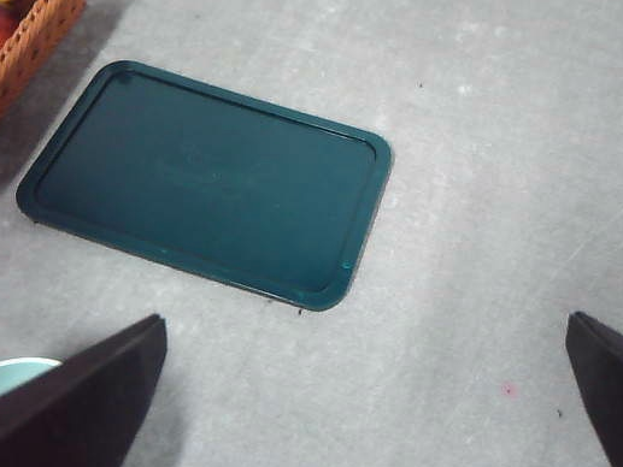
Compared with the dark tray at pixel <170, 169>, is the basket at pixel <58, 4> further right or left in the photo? Left
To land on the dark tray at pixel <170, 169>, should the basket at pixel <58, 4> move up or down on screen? Down
